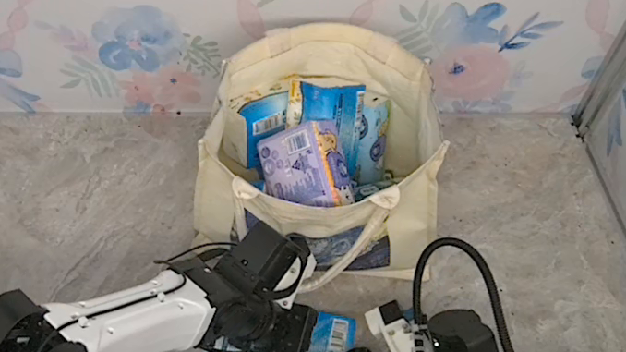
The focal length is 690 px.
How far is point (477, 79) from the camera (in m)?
1.232
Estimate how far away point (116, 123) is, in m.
1.236
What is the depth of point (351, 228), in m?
0.846
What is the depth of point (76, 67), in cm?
119.3
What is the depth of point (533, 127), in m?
1.230
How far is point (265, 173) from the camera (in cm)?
90.5
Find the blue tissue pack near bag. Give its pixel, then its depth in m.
(265, 116), 0.955 m
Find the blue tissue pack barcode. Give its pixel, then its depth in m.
(319, 104), 0.904 m
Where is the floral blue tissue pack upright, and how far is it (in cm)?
(372, 113), 96.3 cm
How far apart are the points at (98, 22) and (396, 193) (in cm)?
59.3
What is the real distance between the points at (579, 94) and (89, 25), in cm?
87.7
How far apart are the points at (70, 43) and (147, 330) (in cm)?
70.5
